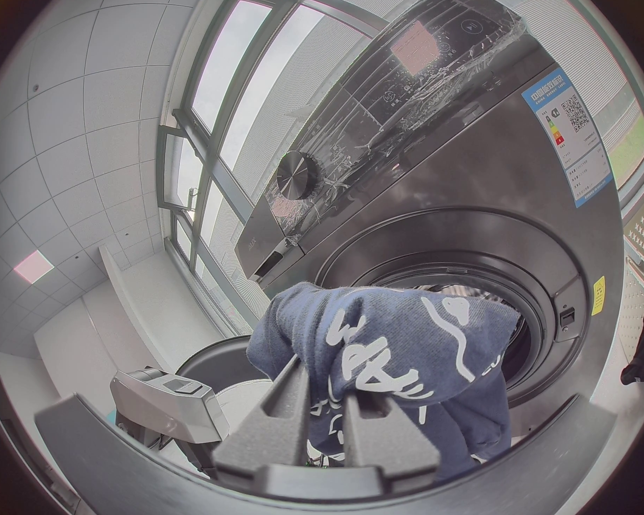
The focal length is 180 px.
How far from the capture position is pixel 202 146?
4.620 feet

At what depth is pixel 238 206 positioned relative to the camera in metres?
1.40

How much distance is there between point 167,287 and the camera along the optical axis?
3.01 meters

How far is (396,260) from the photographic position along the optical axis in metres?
0.21

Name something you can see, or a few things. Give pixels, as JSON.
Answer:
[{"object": "cloth", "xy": [405, 334]}]

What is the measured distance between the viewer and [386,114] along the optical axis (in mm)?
127

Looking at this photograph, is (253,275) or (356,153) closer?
(356,153)

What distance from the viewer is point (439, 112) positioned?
0.11 metres

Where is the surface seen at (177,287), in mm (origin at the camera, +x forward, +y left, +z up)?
(3147, 2993, -638)

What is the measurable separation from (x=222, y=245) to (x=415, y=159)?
243.1 cm

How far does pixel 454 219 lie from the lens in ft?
0.48

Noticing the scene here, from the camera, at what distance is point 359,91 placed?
0.13 meters

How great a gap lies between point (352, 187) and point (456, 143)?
10.8cm

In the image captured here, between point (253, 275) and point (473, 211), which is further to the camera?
point (253, 275)

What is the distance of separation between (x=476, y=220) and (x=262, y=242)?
307 millimetres

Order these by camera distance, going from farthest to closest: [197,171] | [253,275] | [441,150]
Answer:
[197,171] → [253,275] → [441,150]

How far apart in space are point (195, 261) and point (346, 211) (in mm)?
3808

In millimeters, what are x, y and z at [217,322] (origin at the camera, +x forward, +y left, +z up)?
(3325, 2153, -1342)
